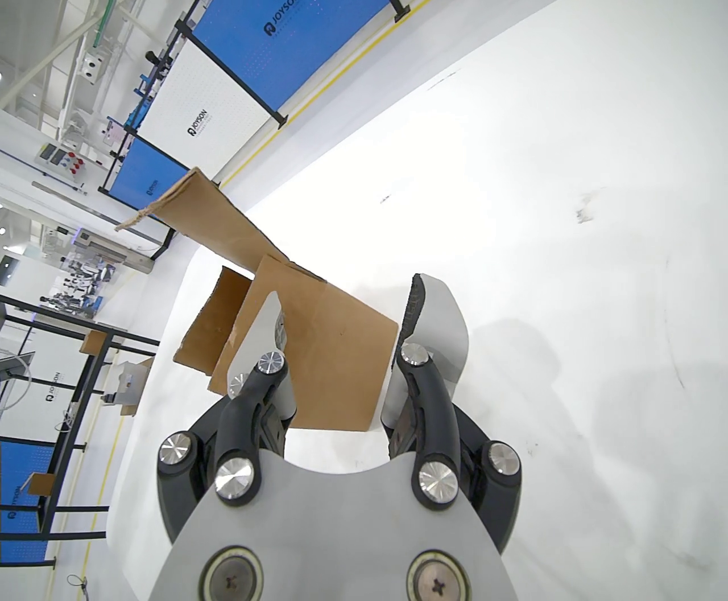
Prompt: What's the depth to the carton at (323,348) in cm? Just the number.
Response: 15.4

Prompt: Does the point at (609,333) fall at a range of less than 20 cm from the camera?
Response: yep

Prompt: Can you tell if the point at (127,279) is more than 260 cm away from the camera?
Response: yep

Prompt: Measure how far the point at (609,333) and the point at (127,279) are from each other. (Unit: cm) Just the number.
Response: 501.2

Prompt: How much distance separates the camera from the point at (565,171) in cm? Just the number.
Response: 16.1

